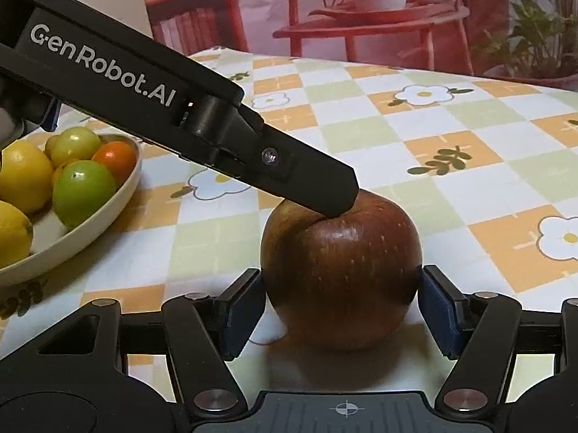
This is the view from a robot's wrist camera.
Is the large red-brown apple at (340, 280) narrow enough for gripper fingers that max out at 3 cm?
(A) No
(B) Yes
(A) No
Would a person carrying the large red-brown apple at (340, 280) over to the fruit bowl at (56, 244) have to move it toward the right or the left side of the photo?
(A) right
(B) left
(B) left
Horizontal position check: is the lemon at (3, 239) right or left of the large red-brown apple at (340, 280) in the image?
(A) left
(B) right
(A) left
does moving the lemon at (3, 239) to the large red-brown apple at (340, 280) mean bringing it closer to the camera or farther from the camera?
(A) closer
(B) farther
(A) closer
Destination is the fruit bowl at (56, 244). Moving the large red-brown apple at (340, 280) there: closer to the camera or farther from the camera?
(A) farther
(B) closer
(A) farther
